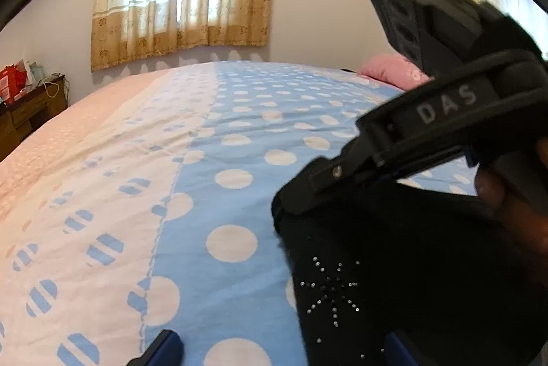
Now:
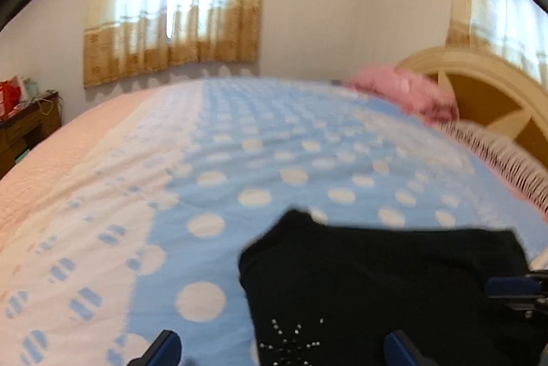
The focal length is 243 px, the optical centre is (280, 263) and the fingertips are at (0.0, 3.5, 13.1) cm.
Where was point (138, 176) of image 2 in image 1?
[159, 137]
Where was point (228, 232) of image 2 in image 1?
[256, 184]
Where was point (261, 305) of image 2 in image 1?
[299, 245]
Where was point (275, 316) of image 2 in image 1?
[315, 255]
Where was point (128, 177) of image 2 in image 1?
[148, 139]
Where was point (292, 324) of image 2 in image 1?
[333, 262]
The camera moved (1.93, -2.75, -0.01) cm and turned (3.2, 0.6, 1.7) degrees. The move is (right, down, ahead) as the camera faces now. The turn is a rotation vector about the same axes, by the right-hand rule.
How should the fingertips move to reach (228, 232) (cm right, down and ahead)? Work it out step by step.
Match in image 1: (256, 184)
Lens distortion: small
Without the rotation = (256, 184) rotated by (-3.2, -0.6, -1.7) degrees = (252, 199)
Parallax in y = 199 − 232 = -33 px
Pixels from centre = 199 − 263 = -64 px
Depth = (focal length × move down − pixels from centre × move ahead) ÷ parallax = (243 × (-2.75) − (-64) × (-0.01)) ÷ (-33) = (-668.25 − 0.64) ÷ (-33) = -668.89 ÷ (-33) = 20.3 cm
Right of the camera ≈ -4.5 cm
Down from the camera ≈ -2.7 cm
Offset = (right, down, depth) − fingertips = (-4.5, -2.7, 20.3) − (0.0, 3.5, 13.1) = (-4.5, -6.2, 7.2) cm
Would closing now pinch that exact spot? no
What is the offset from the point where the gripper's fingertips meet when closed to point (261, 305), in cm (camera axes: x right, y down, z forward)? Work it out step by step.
Match in image 1: (299, 245)
Lens distortion: small
Without the rotation = (299, 245) rotated by (-3.2, -0.6, -1.7) degrees = (296, 258)
Parallax in y = 258 − 305 = -47 px
Pixels from centre = 258 − 263 = -5 px
Depth = (focal length × move down − pixels from centre × move ahead) ÷ parallax = (243 × (-2.75) − (-5) × (-0.01)) ÷ (-47) = (-668.25 − 0.05) ÷ (-47) = -668.3 ÷ (-47) = 14.2 cm
Right of the camera = (x − centre x) × depth ÷ focal length = (261 − 280) × 14.2 ÷ 243 = -1.1 cm
Down from the camera = (y − centre y) × depth ÷ focal length = (305 − 263) × 14.2 ÷ 243 = 2.5 cm
Offset = (right, down, depth) − fingertips = (-1.1, 2.5, 14.2) − (0.0, 3.5, 13.1) = (-1.1, -1.0, 1.1) cm
Would closing now pinch that exact spot? maybe
